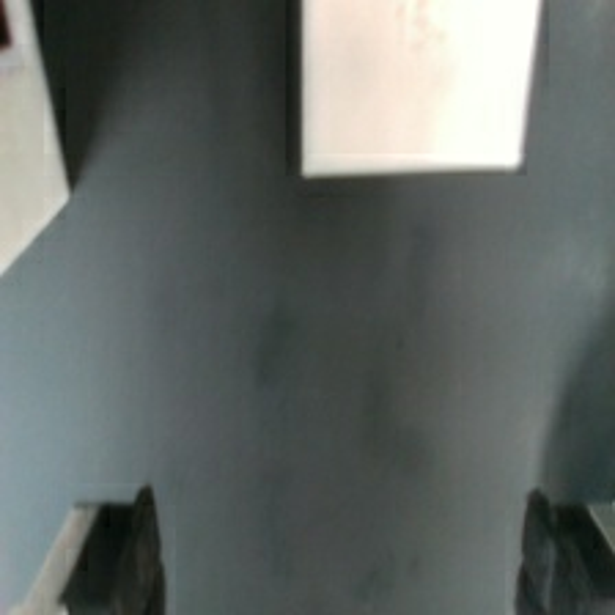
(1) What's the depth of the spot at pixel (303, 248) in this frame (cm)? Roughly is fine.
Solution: Around 11cm.
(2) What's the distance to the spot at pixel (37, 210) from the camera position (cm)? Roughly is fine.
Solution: 10cm or so.
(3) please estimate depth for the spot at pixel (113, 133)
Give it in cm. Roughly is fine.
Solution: Roughly 10cm.
